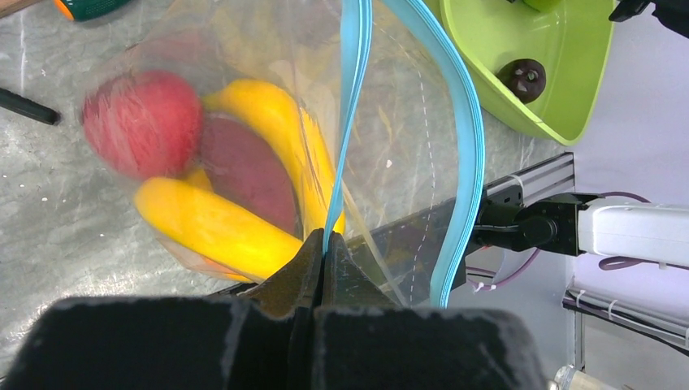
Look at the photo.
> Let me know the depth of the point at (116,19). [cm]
26.3 cm
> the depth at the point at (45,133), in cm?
24.7 cm
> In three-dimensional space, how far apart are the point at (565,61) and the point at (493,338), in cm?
68.6 cm
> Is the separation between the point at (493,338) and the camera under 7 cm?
yes
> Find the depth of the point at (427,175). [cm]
46.4 cm
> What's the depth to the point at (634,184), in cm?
60.1 cm
